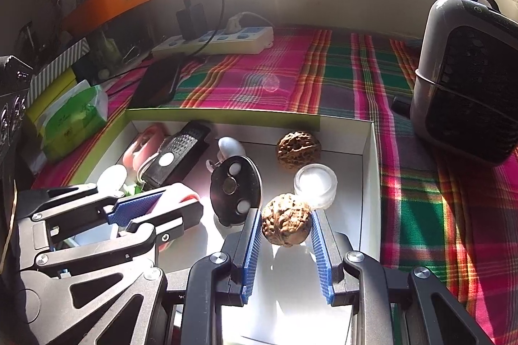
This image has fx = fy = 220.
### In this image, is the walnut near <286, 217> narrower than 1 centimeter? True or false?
False.

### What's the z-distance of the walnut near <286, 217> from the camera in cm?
10.7

